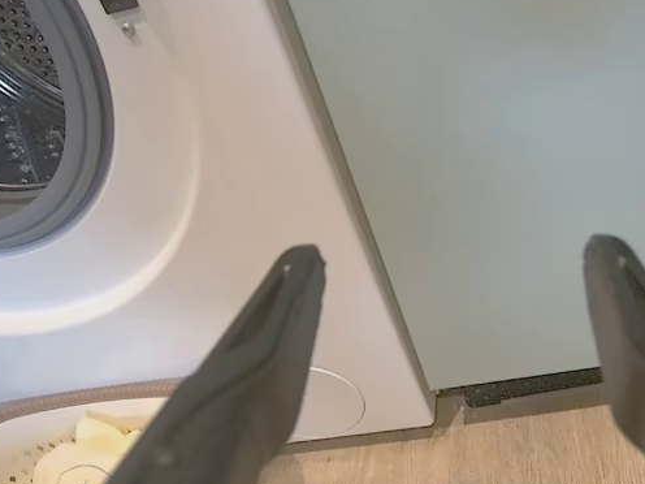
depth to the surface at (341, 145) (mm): 432
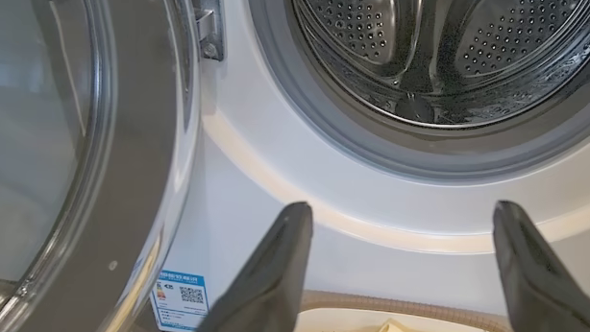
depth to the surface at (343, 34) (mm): 373
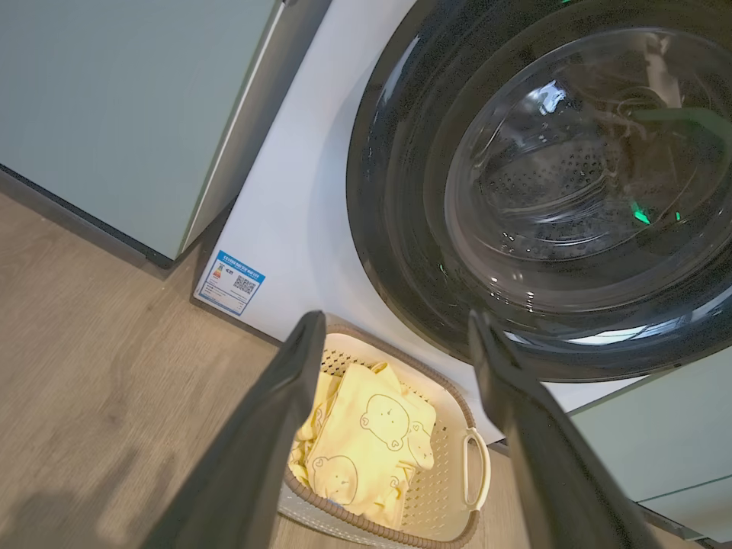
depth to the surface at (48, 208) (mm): 583
